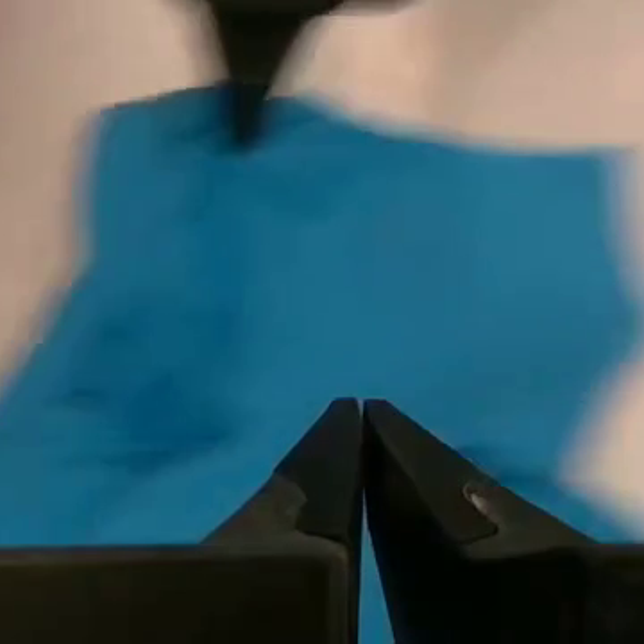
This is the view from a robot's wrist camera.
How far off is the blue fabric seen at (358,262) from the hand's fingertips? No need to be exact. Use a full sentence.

Distance from the claw tips to the blue fabric seen at (358,262) is estimated at 16 cm.

